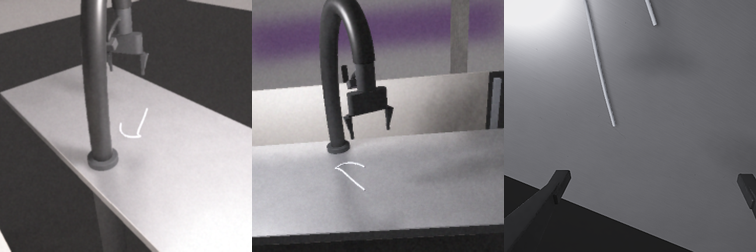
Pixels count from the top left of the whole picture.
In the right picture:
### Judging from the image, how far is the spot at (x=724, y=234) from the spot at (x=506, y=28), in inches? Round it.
They're about 17in apart.

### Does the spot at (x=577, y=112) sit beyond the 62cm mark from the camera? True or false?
False.

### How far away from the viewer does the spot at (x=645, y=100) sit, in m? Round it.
0.29m, roughly.

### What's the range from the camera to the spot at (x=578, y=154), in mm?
333mm.

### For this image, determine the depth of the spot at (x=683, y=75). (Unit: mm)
The depth is 267mm.

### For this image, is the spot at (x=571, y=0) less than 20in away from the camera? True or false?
True.

